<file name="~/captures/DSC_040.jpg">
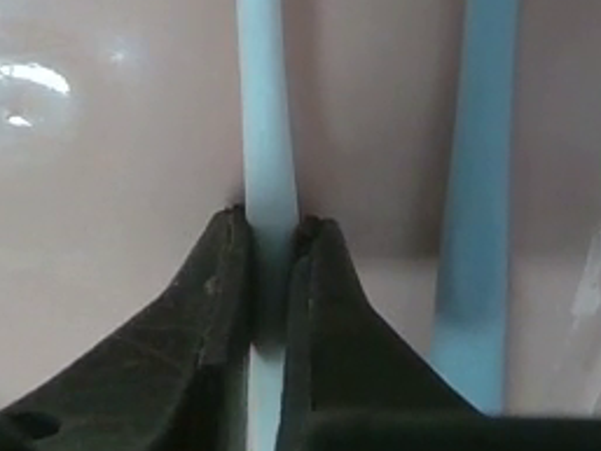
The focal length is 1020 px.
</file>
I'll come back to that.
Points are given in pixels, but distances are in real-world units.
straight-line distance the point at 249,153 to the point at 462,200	1.2 inches
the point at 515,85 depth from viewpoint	5.5 inches
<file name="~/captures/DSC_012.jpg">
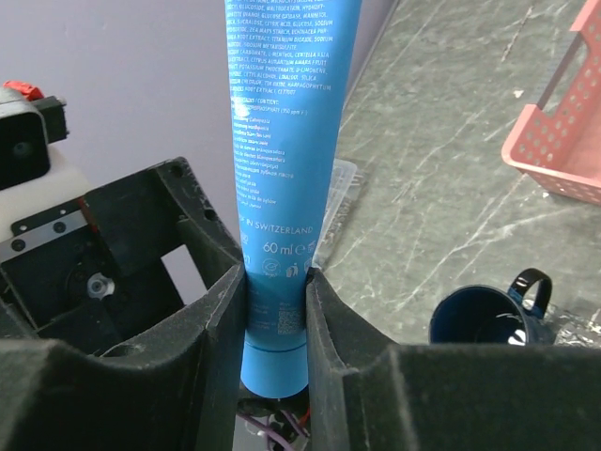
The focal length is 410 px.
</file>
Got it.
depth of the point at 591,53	16.2 inches
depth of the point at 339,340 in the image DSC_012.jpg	3.2 inches
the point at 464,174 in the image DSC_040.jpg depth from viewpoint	5.6 inches
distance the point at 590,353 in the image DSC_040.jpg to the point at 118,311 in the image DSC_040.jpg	2.9 inches
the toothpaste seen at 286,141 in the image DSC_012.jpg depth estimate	4.5 inches
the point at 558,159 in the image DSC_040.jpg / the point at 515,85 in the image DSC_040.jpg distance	0.6 inches
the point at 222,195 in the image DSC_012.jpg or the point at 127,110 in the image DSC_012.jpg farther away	The point at 222,195 in the image DSC_012.jpg
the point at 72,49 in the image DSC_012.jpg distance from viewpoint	22.7 inches
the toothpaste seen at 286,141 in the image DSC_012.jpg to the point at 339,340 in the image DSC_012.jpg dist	2.3 inches
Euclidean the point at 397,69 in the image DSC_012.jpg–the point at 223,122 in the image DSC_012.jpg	12.6 inches
